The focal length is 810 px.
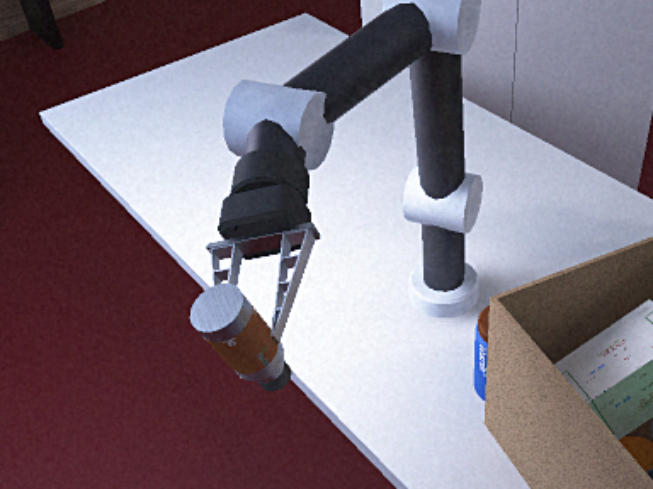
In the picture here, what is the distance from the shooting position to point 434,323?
1150 mm

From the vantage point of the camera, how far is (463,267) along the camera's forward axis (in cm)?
114.3

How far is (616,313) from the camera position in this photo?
96.5 centimetres

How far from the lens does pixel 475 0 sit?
0.886 meters

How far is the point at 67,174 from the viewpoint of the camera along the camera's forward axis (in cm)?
275.9

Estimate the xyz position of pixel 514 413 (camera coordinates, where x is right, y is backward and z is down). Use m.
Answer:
(0.214, -0.898, 0.192)

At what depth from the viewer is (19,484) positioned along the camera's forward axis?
1.794 metres

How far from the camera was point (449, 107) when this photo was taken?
3.115 ft

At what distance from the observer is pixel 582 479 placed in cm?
78.3

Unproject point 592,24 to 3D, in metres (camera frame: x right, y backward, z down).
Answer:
(0.596, -1.825, -0.490)

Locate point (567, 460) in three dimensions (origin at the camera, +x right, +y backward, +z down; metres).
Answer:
(0.247, -0.804, 0.223)

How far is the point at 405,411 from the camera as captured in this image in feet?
3.384
